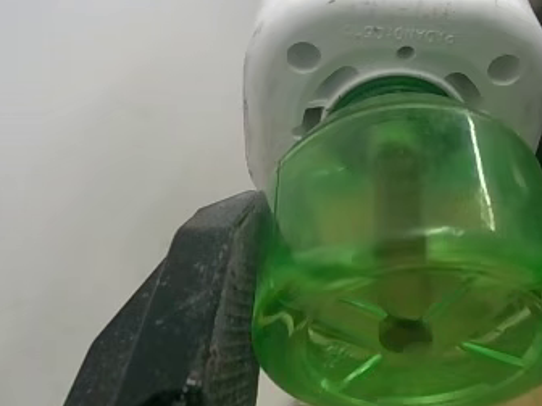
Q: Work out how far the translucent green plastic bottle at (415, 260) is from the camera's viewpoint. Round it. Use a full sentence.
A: From the viewpoint of this photo, the translucent green plastic bottle at (415, 260) is 7 cm away.
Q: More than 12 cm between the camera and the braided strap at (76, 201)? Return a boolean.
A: I don't see any braided strap in this image.
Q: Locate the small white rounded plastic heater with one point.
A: (392, 34)
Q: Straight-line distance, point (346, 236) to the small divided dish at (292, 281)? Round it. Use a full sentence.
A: I can't tell, because I don't see any small divided dish.
